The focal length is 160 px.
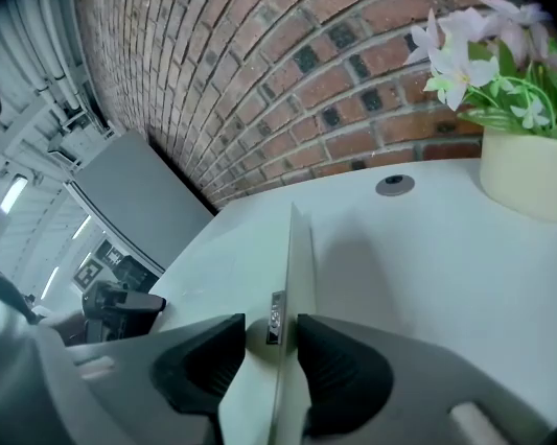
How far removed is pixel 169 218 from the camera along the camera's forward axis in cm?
86.9

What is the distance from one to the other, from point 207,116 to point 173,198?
2.100 ft

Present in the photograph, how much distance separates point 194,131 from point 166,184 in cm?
49.1

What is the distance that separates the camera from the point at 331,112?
0.897 ft

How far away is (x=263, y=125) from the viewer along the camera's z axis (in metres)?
0.385

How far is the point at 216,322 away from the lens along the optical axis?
0.086 metres

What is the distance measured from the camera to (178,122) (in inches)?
22.32

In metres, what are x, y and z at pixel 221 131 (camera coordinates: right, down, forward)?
(-0.190, -0.315, 0.485)

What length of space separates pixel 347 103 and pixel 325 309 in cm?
32.9

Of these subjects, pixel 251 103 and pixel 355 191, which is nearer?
pixel 355 191

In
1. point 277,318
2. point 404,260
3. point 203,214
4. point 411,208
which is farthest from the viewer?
point 203,214

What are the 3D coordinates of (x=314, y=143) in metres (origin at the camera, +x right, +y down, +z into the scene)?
(0.083, -0.183, 0.349)

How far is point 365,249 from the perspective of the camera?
0.562 feet

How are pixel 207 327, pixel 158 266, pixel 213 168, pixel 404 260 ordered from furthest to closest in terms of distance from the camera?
pixel 158 266 > pixel 213 168 > pixel 404 260 > pixel 207 327

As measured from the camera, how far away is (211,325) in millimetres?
80

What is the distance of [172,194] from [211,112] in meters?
0.667

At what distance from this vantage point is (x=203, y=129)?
0.522 m

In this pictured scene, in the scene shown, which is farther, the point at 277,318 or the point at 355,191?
the point at 355,191

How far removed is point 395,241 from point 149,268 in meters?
1.120

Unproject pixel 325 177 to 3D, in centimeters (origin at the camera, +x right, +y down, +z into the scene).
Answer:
(11.3, -11.0, 37.3)

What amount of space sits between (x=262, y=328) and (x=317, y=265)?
4.47 inches

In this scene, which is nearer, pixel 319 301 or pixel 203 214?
pixel 319 301

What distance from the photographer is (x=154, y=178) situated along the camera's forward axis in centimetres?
80.9
